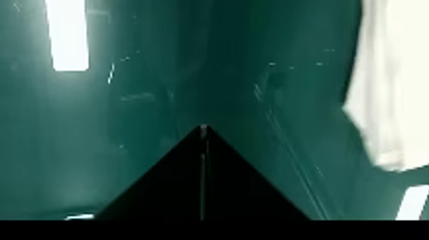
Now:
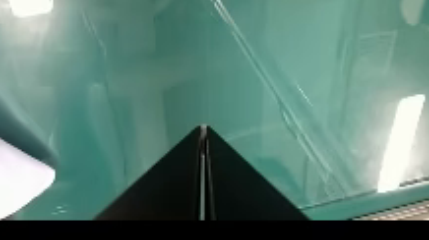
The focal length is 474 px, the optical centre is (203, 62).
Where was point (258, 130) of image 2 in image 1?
out of view
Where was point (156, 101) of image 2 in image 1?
out of view
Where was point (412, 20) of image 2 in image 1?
out of view
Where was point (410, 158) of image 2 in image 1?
out of view
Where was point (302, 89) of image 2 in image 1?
out of view
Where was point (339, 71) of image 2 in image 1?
out of view
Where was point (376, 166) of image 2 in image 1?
out of view
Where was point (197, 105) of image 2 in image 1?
out of view
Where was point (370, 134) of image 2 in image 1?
out of view
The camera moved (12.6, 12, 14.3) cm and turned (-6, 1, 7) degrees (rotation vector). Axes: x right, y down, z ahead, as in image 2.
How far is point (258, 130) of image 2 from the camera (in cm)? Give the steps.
Match in image 1: out of view, so can't triangulate
Depth by eye ≈ 33.7 cm
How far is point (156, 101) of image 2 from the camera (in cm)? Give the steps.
Match in image 1: out of view, so can't triangulate
Depth by eye ≈ 30.4 cm
